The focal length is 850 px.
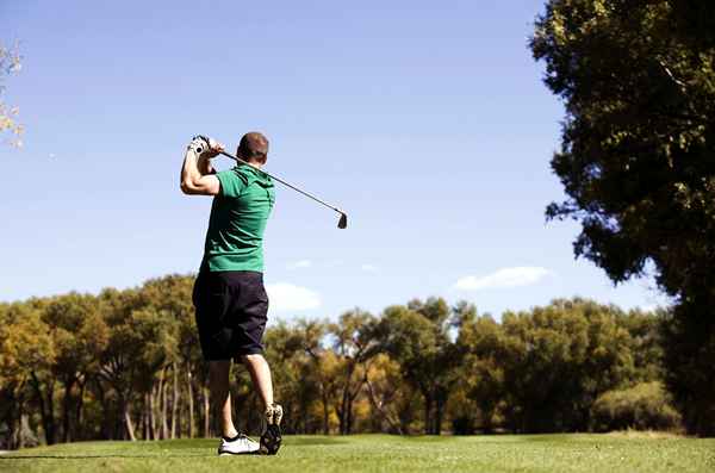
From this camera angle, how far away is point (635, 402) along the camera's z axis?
56.2m

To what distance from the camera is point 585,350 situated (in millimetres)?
73562

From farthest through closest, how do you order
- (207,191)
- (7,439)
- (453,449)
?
(7,439) → (453,449) → (207,191)

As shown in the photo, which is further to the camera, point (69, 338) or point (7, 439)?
point (7, 439)

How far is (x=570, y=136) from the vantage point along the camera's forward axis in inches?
980

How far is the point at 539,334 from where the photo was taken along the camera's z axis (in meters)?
74.1

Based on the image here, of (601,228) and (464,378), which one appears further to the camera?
(464,378)

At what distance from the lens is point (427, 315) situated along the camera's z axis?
79875 mm

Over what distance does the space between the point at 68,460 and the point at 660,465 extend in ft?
14.9

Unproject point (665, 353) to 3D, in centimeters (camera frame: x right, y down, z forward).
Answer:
(1469, 557, 4041)

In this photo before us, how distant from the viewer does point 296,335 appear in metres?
76.2

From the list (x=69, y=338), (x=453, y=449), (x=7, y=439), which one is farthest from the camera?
(x=7, y=439)

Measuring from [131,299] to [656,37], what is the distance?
52575mm

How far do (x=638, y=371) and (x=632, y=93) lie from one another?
5619 centimetres

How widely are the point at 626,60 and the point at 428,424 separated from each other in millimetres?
58910

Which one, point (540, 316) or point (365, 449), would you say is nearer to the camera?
point (365, 449)

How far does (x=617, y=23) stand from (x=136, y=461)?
18.9m

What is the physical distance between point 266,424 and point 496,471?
2.02 m

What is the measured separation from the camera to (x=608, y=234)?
26344 millimetres

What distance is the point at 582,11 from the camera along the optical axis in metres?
24.1

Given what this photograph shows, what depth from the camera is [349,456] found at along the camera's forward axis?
6.57 m

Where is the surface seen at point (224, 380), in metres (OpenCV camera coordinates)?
(-1.13, 1.23, 7.21)

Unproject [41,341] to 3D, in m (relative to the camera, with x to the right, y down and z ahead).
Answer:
(-22.43, 7.44, 60.09)
